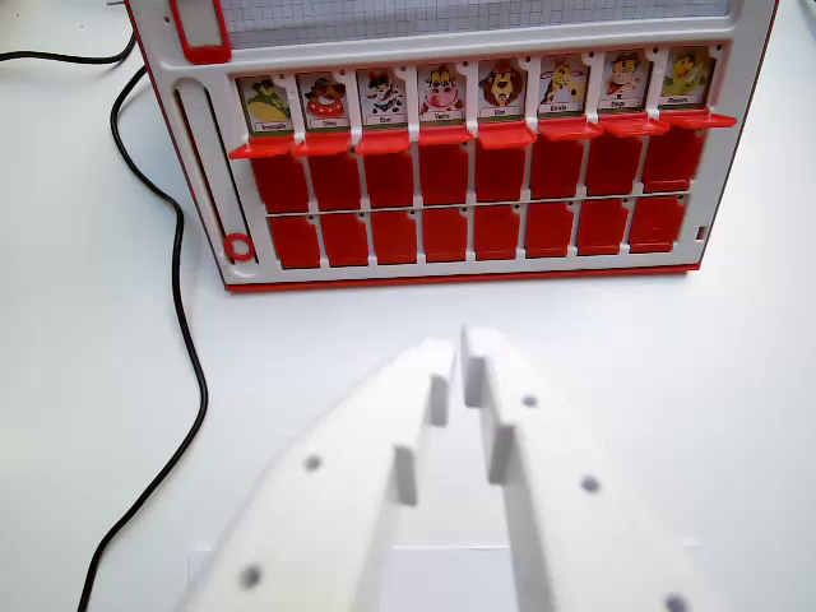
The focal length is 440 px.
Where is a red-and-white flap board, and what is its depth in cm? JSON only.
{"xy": [204, 191], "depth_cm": 26.2}
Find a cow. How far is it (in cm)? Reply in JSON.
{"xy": [443, 92], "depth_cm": 23.4}
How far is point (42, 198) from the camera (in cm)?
33.5
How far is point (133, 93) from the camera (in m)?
0.361
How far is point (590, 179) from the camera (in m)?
0.252
